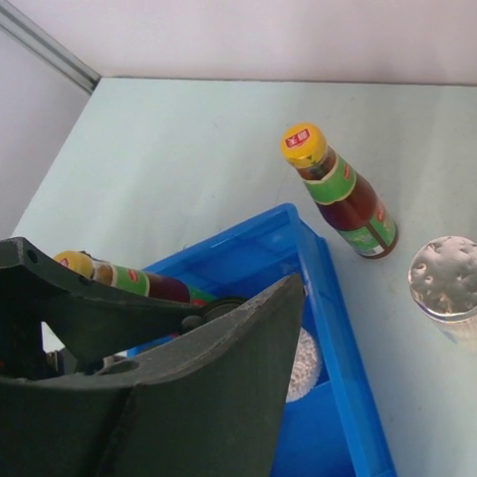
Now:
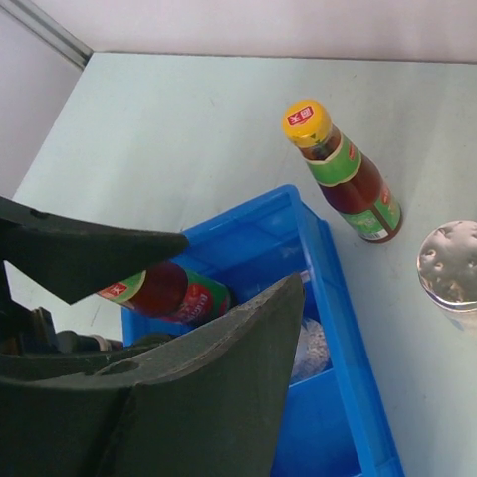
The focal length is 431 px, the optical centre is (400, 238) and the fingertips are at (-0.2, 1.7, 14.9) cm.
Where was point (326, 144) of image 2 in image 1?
[322, 165]
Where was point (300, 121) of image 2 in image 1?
[297, 144]
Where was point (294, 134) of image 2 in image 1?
[291, 156]
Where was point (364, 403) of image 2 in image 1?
[360, 415]
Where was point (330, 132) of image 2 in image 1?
[325, 153]
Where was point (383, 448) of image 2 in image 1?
[379, 460]
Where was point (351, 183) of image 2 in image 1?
[346, 201]
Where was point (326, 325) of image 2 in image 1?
[323, 338]
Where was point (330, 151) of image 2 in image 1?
[325, 171]
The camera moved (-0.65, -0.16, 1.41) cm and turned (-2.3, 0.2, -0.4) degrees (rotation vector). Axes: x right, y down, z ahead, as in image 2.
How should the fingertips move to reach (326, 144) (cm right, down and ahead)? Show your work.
Match in image 1: (322, 165)
Lens distortion: small
Corrected for the turn = (322, 165) rotated by (2.3, -0.2, 0.4) degrees = (320, 146)
Parallax in x = 320 - 326 = -6 px, too small to triangulate
Depth ≈ 30.3 cm
Right of the camera = (x - centre x) * depth / focal length = (326 - 400) * 30.3 / 431 = -5.2 cm
Down from the camera = (y - centre y) * depth / focal length = (144 - 238) * 30.3 / 431 = -6.6 cm
Offset = (right, down, depth) - fingertips = (-5.2, -6.6, 30.3) - (-0.2, 1.7, 14.9) = (-5.0, -8.3, 15.4) cm
Would closing now pinch that exact spot? no
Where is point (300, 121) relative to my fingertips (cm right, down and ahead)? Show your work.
Match in image 1: (297, 144)
Lens distortion: small
Corrected for the turn = (297, 144) rotated by (2.3, -0.2, 0.4) degrees = (295, 125)
Parallax in x = 295 - 300 = -5 px, too small to triangulate
Depth ≈ 29.0 cm
Right of the camera = (x - centre x) * depth / focal length = (300 - 400) * 29.0 / 431 = -6.7 cm
Down from the camera = (y - centre y) * depth / focal length = (121 - 238) * 29.0 / 431 = -7.9 cm
Offset = (right, down, depth) - fingertips = (-6.7, -7.9, 29.0) - (-0.2, 1.7, 14.9) = (-6.5, -9.6, 14.1) cm
Would closing now pinch that exact spot? no
